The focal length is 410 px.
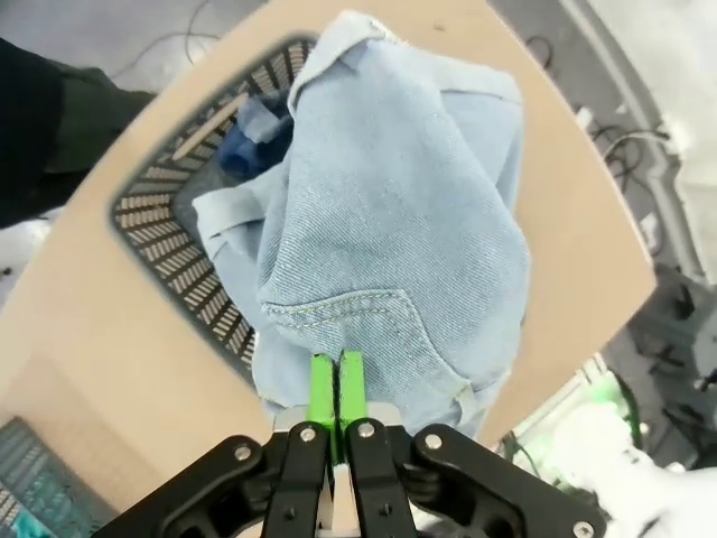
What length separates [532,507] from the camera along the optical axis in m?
0.073

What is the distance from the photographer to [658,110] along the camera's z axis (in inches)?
48.02

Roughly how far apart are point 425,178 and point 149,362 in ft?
1.406

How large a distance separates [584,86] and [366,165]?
156.6 cm

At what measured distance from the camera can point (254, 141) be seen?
0.307 m

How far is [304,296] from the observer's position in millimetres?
142

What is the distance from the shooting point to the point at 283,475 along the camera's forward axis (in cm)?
8.7

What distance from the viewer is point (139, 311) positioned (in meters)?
0.423

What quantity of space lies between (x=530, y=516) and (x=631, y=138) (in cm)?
175.3

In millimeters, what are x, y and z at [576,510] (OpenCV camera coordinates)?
(47, 50, 69)

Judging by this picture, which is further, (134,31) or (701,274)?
(701,274)

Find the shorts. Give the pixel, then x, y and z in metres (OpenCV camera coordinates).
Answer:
(392, 214), at (0.012, -0.022, 0.141)

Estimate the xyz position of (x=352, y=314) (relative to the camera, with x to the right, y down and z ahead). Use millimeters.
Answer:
(-2, 13, 145)

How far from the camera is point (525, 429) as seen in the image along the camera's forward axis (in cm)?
68.1

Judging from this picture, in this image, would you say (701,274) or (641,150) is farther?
(701,274)

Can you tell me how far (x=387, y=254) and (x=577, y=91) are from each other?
1.546 m

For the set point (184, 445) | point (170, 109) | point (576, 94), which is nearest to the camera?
point (170, 109)

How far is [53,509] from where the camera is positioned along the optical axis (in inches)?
14.99
